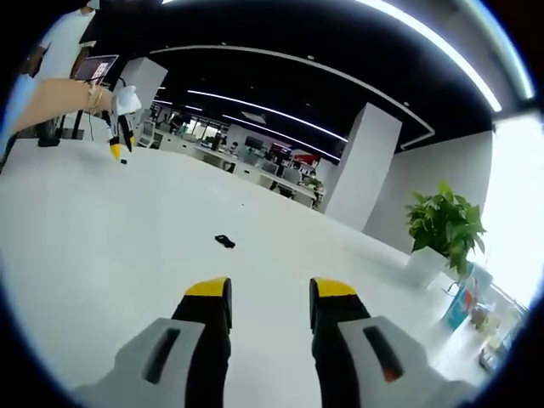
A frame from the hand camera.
the spot at (344, 176) distance from the spot at (365, 220) (metres): 0.72
the spot at (363, 133) depth estimate (metres): 2.20
distance camera to the spot at (365, 220) (metres): 2.37
the spot at (150, 144) distance from the spot at (182, 162) (metres): 2.59
closest to lens, the spot at (182, 162) or the spot at (363, 127): spot at (182, 162)
